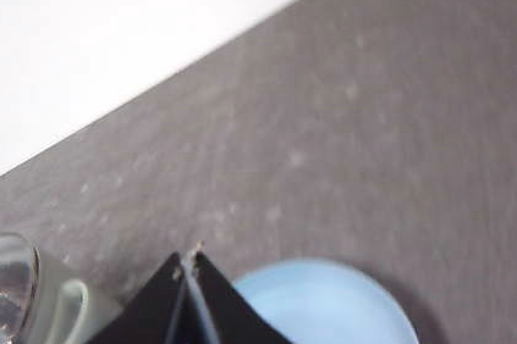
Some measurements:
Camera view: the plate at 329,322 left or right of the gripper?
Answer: The answer is right.
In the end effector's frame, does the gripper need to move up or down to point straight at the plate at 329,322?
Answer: Move down.
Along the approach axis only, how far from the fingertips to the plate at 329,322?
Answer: The plate at 329,322 is 18.9 cm ahead.
